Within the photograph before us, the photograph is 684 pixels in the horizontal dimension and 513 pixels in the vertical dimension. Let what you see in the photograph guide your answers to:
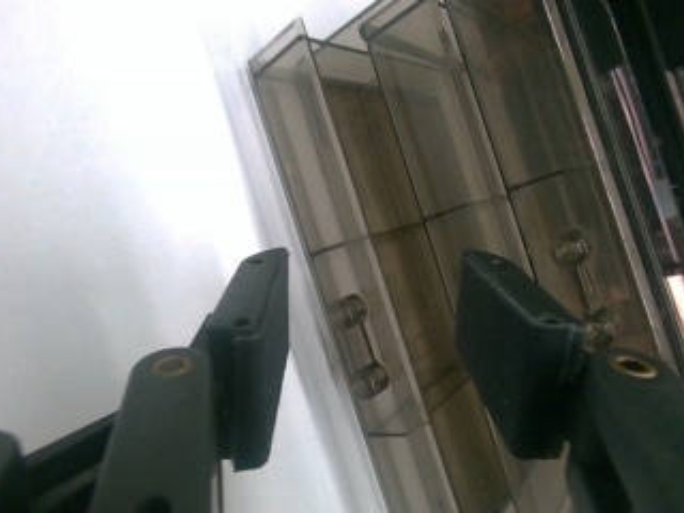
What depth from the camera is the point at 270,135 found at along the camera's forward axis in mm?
179

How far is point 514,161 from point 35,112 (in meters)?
0.141

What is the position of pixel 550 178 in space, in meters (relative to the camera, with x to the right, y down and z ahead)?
(0.065, -0.025, 0.148)

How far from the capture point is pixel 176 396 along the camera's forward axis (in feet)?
0.204

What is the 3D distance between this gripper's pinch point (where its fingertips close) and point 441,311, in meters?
0.051

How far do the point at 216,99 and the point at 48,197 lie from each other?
0.231ft

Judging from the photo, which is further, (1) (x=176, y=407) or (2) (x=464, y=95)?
(2) (x=464, y=95)

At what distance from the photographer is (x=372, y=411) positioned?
0.571 feet

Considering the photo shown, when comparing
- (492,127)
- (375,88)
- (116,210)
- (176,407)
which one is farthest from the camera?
(375,88)

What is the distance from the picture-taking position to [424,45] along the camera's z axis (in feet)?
0.547

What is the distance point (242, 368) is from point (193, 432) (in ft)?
0.058

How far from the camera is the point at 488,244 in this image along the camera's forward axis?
0.152 m

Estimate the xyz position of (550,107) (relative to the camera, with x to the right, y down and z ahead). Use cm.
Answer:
(6.5, -4.6, 14.7)

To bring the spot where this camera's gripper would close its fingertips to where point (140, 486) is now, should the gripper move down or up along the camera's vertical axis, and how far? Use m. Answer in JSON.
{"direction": "down", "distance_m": 0.018}

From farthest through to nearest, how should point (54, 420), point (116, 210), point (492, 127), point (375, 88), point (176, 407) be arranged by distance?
point (375, 88), point (492, 127), point (116, 210), point (54, 420), point (176, 407)

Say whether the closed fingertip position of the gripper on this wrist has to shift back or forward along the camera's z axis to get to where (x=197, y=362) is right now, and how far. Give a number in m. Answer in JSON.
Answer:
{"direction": "back", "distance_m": 0.043}

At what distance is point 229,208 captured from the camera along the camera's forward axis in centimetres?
15.7

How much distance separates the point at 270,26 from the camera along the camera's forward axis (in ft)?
0.634

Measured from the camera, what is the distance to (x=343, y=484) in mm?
166

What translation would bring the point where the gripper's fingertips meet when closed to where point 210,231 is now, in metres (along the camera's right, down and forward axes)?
(-0.047, -0.014, 0.037)

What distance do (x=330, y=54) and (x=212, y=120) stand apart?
0.178 ft

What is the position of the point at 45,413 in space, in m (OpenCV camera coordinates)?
(-0.068, 0.036, 0.104)

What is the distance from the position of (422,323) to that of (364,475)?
66mm

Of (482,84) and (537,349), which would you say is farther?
(482,84)

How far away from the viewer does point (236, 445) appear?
75 mm

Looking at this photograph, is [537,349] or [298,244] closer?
[537,349]
